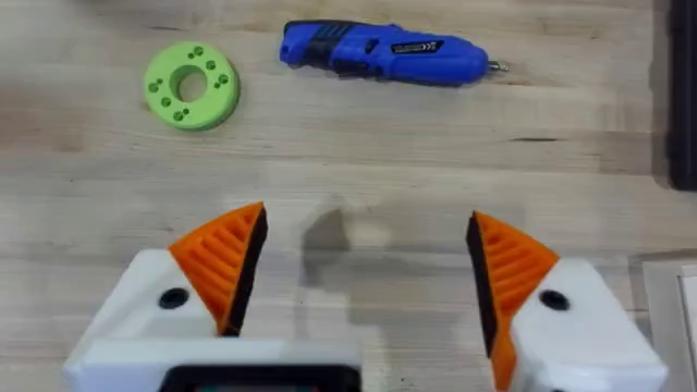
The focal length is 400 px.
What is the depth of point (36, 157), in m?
0.409
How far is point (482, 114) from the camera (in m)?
0.422
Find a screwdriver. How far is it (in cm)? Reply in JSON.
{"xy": [380, 54], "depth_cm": 38.4}
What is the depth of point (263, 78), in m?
0.421
